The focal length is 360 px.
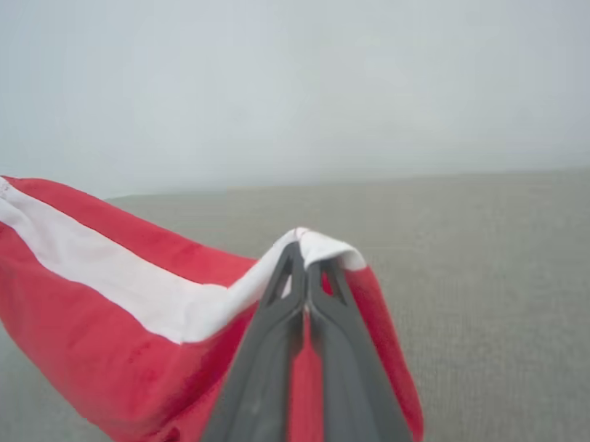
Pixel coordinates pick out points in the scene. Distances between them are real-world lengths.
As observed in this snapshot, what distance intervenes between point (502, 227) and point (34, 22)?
0.798 m

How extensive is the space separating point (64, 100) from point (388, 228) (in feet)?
2.278

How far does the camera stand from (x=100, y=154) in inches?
30.52

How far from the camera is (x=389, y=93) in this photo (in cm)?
52.2

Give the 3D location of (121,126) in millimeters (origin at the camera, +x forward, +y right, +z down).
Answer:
(715, -331, -181)

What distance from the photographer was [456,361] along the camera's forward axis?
0.725ft

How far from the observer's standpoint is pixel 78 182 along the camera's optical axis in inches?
33.29

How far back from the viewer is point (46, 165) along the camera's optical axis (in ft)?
2.786

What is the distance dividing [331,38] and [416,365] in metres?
0.450

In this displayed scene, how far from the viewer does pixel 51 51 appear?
2.188 feet

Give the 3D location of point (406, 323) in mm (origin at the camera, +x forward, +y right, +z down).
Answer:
(255, 83, 76)

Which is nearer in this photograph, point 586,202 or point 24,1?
point 586,202

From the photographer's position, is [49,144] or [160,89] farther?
[49,144]

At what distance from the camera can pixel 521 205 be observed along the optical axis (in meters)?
0.331

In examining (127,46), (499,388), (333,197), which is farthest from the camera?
(127,46)

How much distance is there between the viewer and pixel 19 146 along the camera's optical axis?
841 millimetres

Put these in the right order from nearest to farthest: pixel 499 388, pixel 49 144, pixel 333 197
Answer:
1. pixel 499 388
2. pixel 333 197
3. pixel 49 144

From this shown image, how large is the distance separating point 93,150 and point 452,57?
70.5 centimetres

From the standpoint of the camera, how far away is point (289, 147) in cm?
62.7

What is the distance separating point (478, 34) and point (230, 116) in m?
0.393

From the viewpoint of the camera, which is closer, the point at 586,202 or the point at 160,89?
the point at 586,202

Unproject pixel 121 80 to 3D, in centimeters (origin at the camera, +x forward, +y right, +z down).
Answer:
(65.4, -30.2, -24.7)

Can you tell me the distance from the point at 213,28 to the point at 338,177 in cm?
29.9
